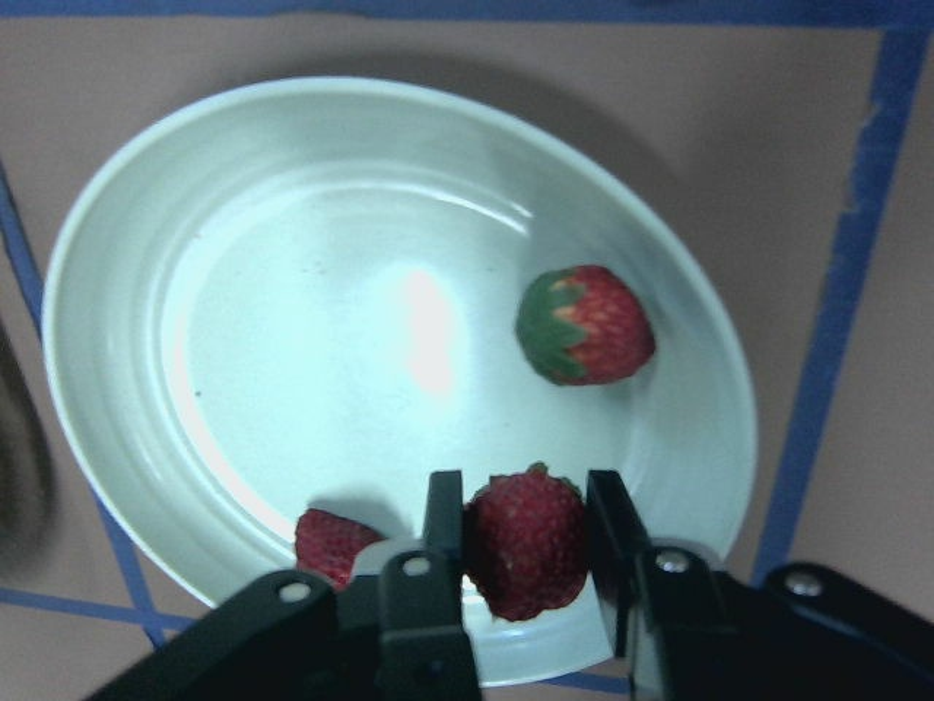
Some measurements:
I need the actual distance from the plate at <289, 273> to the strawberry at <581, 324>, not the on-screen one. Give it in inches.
Roughly 3.3 in.
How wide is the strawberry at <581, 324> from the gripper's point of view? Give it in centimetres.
Roughly 3.1 cm.
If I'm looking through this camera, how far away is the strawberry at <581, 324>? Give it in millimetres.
162 mm from the camera.
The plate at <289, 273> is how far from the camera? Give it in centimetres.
The camera is 19.0 cm from the plate at <289, 273>.
